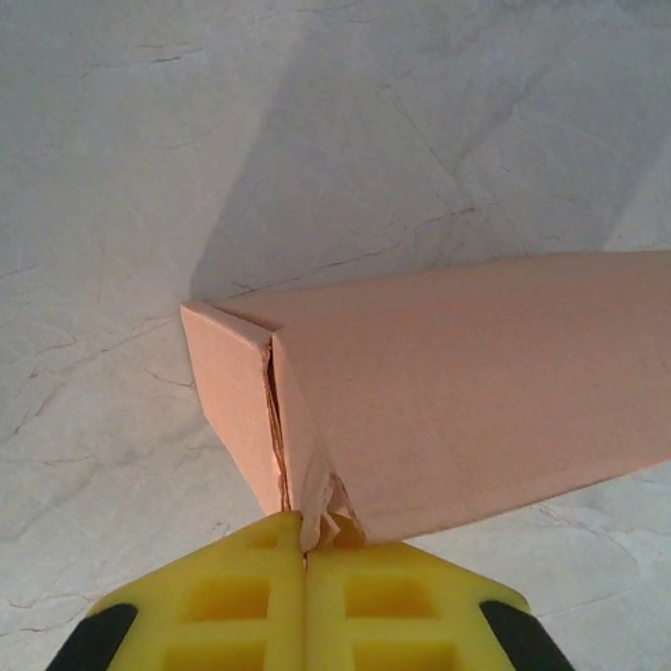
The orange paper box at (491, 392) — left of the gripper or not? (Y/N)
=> N.
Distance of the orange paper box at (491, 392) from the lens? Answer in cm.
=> 10.1
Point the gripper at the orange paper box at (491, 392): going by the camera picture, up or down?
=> up
